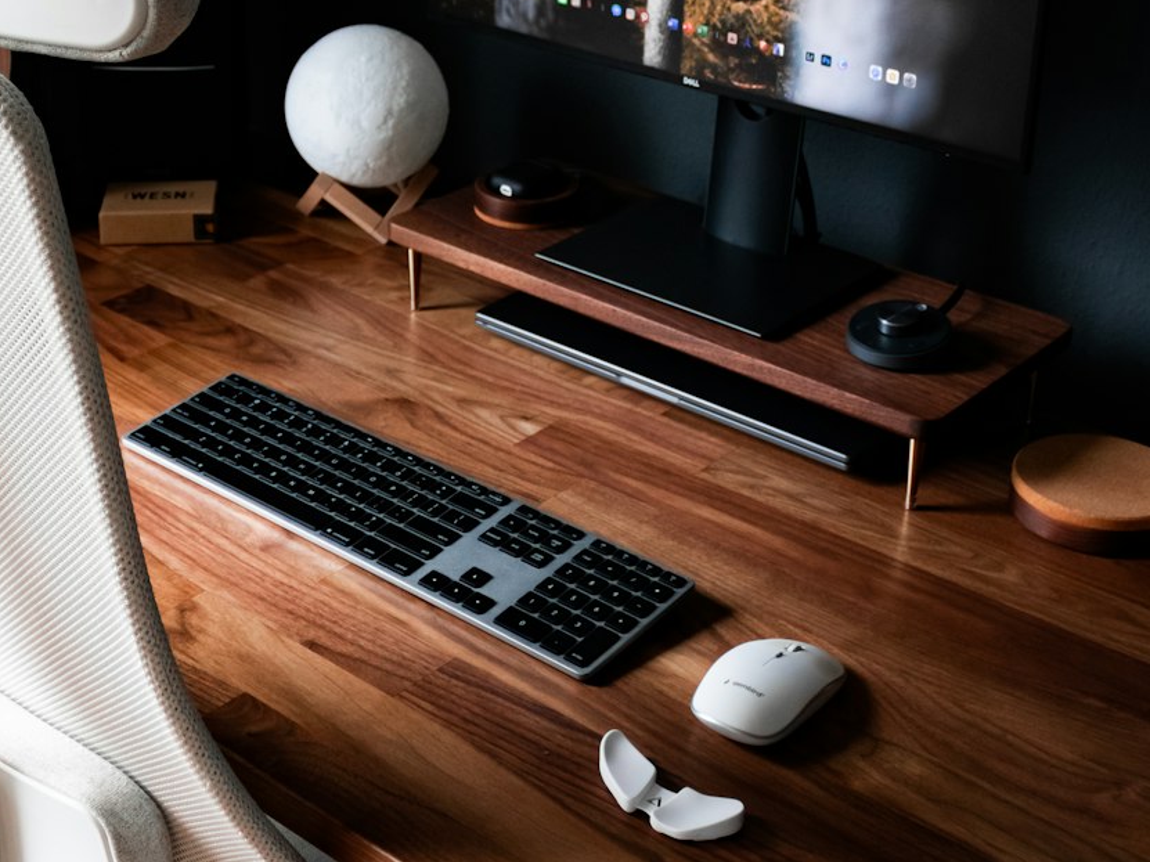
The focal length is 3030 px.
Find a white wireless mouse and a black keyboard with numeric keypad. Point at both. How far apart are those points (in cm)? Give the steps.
White wireless mouse: pixel (767, 689), depth ≈ 188.5 cm
Black keyboard with numeric keypad: pixel (417, 525), depth ≈ 208.5 cm
Offset in the image plane ≈ 23.7 cm
Depth offset = 208.5 - 188.5 = 20.0 cm
Straight-line distance = sqrt(offset in the image plane^2 + depth offset^2) = sqrt(23.7^2 + 20.0^2) = 31.0 cm
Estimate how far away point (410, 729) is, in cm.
190.6
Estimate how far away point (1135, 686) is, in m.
1.94
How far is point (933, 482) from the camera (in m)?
2.16
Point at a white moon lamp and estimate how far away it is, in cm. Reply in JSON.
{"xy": [366, 122], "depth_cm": 245.9}
